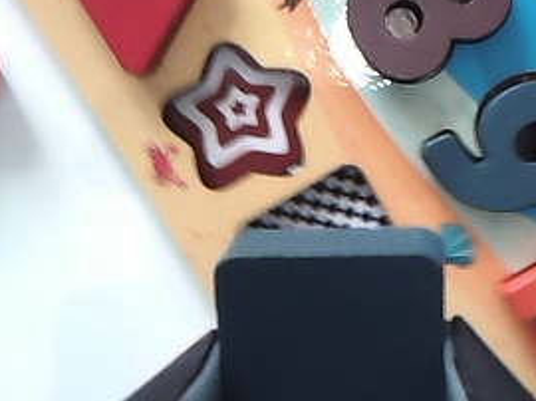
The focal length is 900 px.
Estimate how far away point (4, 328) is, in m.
0.222
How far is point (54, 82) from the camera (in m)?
0.224
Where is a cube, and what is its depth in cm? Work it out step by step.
Pixel: (332, 316)
Edge pixels: (218, 347), (442, 343)
Apparent span = sqrt((442 - 218)**2 + (347 - 343)**2) = 224 px
Actual span ~ 2.8 cm
Depth = focal length * actual span / apparent span = 900 * 2.8 / 224 = 11.2 cm
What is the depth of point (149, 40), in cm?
21.6
